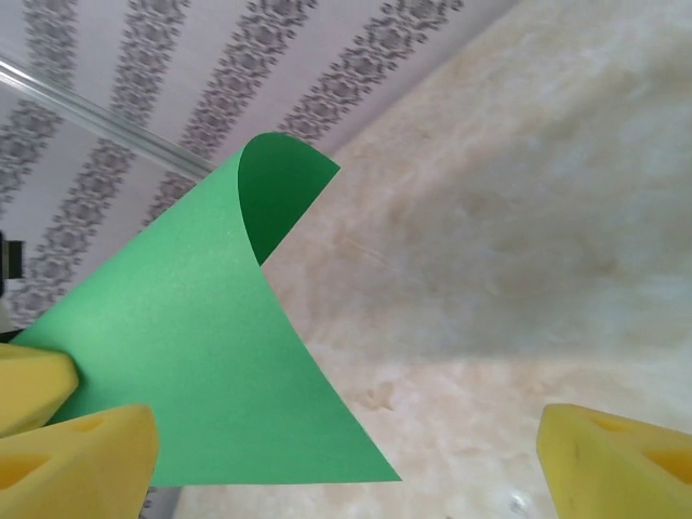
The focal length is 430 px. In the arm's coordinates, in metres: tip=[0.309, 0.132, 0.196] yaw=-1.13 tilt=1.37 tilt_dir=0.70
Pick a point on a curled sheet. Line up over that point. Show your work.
Curled sheet: pixel (205, 368)
Where the gripper would land: below the picture
Gap right in the picture ≈ -0.049 m
Gap up in the picture ≈ 0.031 m
Picture right, in the arm's axes = (cos(yaw), sin(yaw)) = (cos(-1.13), sin(-1.13)) = (0.427, -0.904)
Picture up, in the arm's axes = (-sin(yaw), cos(yaw)) = (0.904, 0.427)
Move = gap right · picture right + gap up · picture up = -0.049 · (0.427, -0.904) + 0.031 · (0.904, 0.427) = (0.007, 0.058) m
Goal = tip + move = (0.309, 0.132) + (0.007, 0.058) = (0.316, 0.190) m
Length of the move = √(0.007² + 0.058²) = 0.058 m
Lined up to begin with (within 0.02 m)? 0.058 ≥ 0.02, so no
